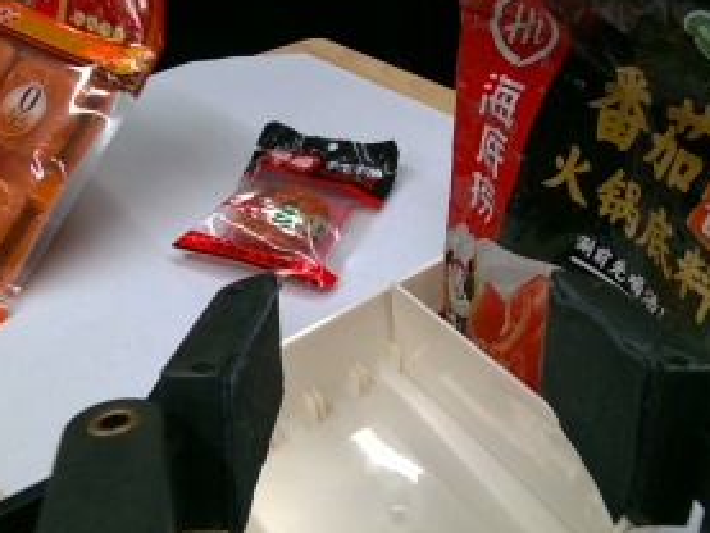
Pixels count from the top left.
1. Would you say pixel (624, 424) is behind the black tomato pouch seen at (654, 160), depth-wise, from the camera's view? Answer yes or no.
no
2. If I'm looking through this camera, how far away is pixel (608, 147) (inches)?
Close to 6.7in.
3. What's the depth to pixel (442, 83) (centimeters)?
About 164.7cm.
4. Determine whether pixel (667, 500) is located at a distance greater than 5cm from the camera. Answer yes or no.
yes
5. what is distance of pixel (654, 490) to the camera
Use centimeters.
7.1cm from the camera.
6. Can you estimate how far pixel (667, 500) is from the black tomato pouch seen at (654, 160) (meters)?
About 0.108m, straight-line.
